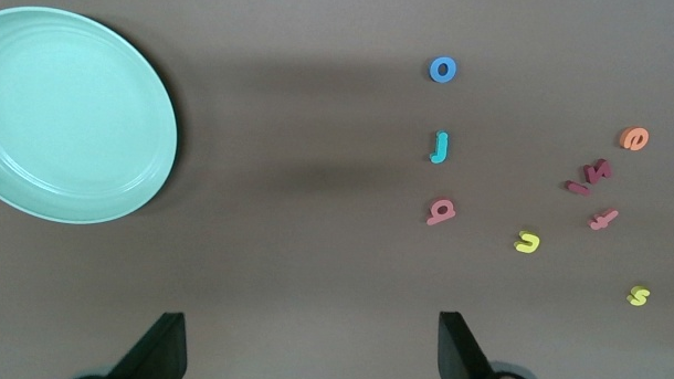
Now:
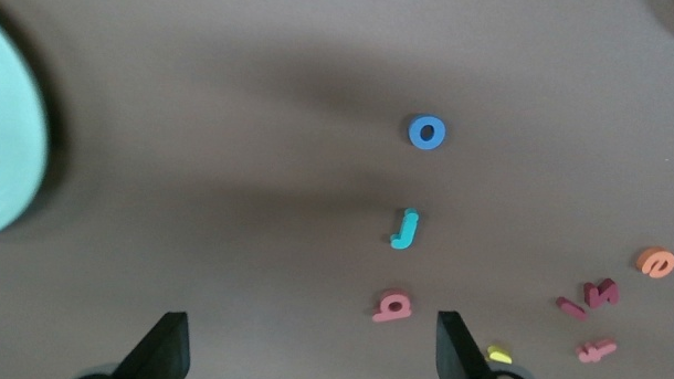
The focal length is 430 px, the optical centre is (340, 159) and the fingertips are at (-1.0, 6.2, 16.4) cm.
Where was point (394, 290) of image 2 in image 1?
[439, 197]
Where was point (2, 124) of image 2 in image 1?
[142, 124]
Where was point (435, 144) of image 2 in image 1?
[450, 76]
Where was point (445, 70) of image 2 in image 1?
[447, 20]
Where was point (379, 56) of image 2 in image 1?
[398, 20]
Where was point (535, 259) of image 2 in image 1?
[541, 153]
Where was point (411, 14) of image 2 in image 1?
out of view
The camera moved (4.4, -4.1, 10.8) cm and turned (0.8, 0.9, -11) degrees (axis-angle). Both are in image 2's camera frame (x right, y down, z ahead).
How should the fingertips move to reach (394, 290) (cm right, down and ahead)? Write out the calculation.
Same point in image 1: (439, 197)
Lens distortion: small
Corrected for the turn = (439, 197) rotated by (-0.8, -0.9, 11) degrees = (422, 220)
Shift in y = 220 - 290 = -70 px
Pixels from centre = 220 - 159 = 61 px
Depth = (focal length · move down - pixels from centre · move ahead) / shift = (430 · (-4.1) - 61 · 10.8) / (-70) = (-1763 - 658.8) / (-70) = -2421.8 / (-70) = 34.6 cm
Right of the camera = (x - centre x) · depth / focal length = (394 - 340) · 34.6 / 430 = 4.3 cm
Down from the camera = (y - centre y) · depth / focal length = (290 - 159) · 34.6 / 430 = 10.5 cm
Offset = (right, down, depth) - fingertips = (4.3, 10.5, 34.6) - (-1.0, 6.2, 16.4) = (5.3, 4.3, 18.2) cm
If I closed now, would that point be between the fingertips? no
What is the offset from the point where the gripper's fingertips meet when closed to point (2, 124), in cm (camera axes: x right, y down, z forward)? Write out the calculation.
Same point in image 1: (142, 124)
Lens distortion: small
Corrected for the turn = (142, 124) rotated by (-0.8, -0.9, 11) degrees = (144, 92)
Shift in x = 144 - 2 = 142 px
Pixels from centre = 144 - 340 = -196 px
Depth = (focal length · move right - pixels from centre · move ahead) / shift = (430 · 4.4 - (-196) · 10.8) / 142 = (1892 - (-2116.8)) / 142 = 4008.8 / 142 = 28.2 cm
Right of the camera ≈ -22.5 cm
Down from the camera ≈ -2.3 cm
Offset = (right, down, depth) - fingertips = (-22.5, -2.3, 28.2) - (-1.0, 6.2, 16.4) = (-21.5, -8.5, 11.8) cm
If I closed now, would that point be between the fingertips? no
